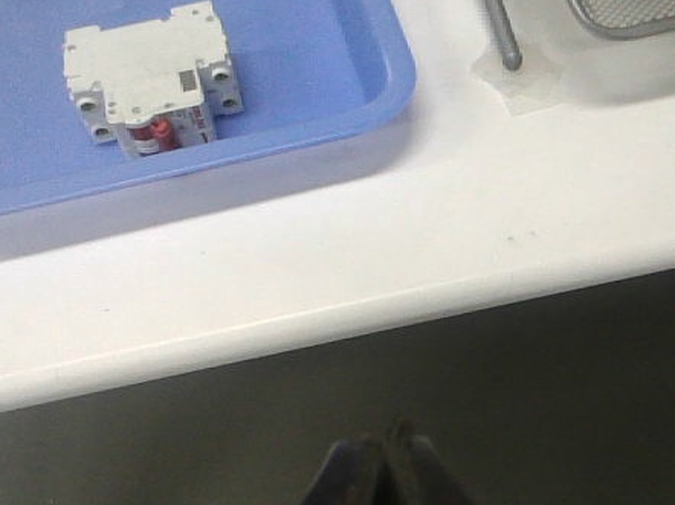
- Would a 20 centimeters slot accommodate the white block at (145, 92) widthwise?
- Yep.
- how far is it the tray at (347, 67) to the white block at (145, 92)
- Straight line: 10.8 centimeters.
- Where along the depth axis is the white block at (145, 92), counting from the camera?
- That's 34.9 centimeters.
